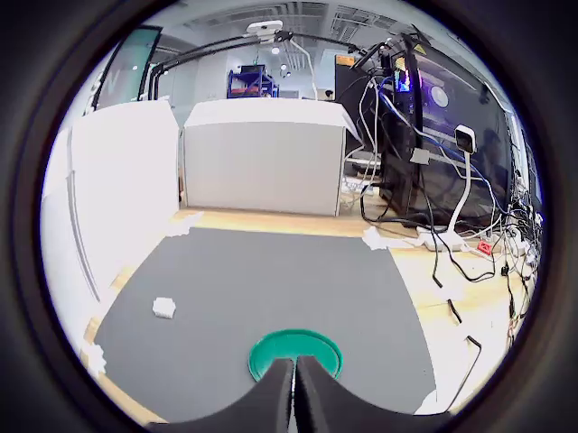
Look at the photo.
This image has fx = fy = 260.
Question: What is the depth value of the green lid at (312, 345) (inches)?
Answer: 8.7 inches.

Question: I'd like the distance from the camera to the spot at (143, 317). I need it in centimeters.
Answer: 22.5 centimeters.

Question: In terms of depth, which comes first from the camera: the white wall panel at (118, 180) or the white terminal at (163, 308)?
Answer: The white terminal.

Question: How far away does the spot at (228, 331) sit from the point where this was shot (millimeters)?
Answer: 234 millimeters.

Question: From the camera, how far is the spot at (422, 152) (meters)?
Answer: 0.416 meters.

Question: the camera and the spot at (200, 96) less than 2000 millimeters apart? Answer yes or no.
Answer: No.

